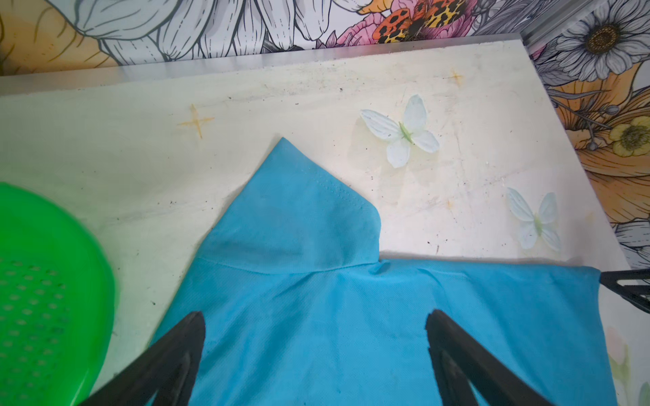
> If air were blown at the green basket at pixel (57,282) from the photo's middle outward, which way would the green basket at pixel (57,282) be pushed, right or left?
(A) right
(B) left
(B) left
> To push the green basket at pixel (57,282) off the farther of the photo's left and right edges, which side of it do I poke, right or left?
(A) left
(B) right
(A) left
